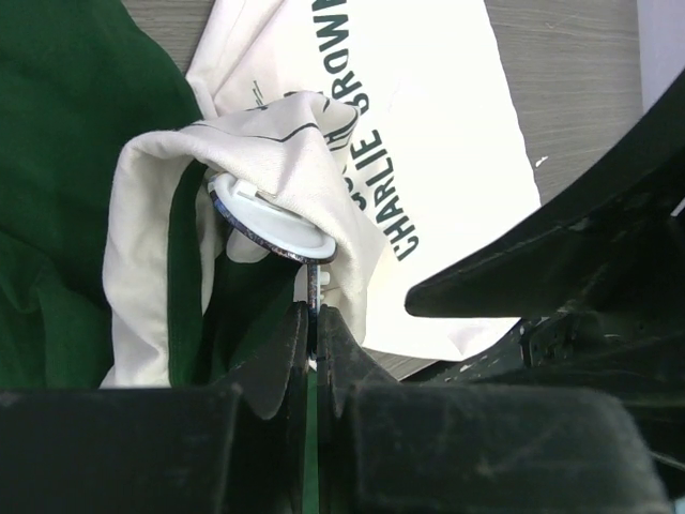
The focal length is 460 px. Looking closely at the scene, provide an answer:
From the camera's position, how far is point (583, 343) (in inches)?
7.67

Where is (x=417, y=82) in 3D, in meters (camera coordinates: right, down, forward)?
(0.060, -0.139, 0.373)

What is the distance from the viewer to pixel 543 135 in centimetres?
49.8

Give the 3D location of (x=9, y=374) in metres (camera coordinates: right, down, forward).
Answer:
(-0.151, 0.053, 0.199)

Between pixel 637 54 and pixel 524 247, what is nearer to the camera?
pixel 524 247

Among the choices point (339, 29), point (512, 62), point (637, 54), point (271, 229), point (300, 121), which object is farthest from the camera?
point (637, 54)

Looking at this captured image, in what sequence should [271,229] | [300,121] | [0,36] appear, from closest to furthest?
[271,229] < [300,121] < [0,36]

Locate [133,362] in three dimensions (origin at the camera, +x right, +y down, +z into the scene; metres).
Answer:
(-0.091, 0.046, 0.195)

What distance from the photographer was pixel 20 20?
7.72 inches

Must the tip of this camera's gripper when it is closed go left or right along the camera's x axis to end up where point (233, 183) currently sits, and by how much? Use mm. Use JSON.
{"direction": "left", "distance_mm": 21}

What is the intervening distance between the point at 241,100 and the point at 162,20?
0.193 ft

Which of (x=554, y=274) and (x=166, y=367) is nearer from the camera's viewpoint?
(x=554, y=274)

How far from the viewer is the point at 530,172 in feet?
1.57

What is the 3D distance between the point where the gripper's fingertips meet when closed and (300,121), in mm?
65

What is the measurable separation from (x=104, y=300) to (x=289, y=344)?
0.16m

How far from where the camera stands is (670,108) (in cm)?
13.8

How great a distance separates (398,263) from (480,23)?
9.45 inches

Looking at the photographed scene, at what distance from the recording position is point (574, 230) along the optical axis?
153mm

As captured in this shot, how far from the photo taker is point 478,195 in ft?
1.40

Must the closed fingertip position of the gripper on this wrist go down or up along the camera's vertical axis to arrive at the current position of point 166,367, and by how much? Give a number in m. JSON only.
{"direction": "down", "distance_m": 0.030}

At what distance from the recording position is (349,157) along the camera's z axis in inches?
13.05

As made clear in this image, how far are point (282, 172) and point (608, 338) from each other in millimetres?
139

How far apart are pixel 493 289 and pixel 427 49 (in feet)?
0.90

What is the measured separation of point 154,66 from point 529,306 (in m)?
0.20

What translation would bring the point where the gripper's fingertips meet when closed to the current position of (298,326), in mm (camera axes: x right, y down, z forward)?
(0, -1, -31)

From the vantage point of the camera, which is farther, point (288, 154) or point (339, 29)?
point (339, 29)

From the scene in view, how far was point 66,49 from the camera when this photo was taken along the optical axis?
206mm
